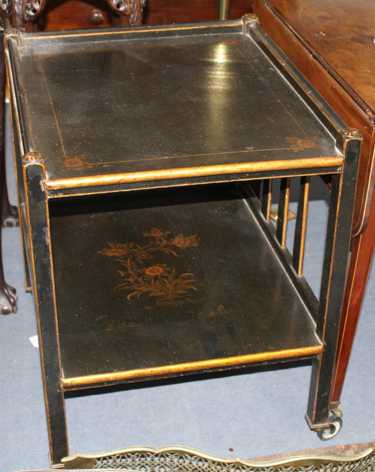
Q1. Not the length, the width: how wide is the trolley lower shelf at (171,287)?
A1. 0.46 m

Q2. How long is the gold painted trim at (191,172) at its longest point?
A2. 0.45 m

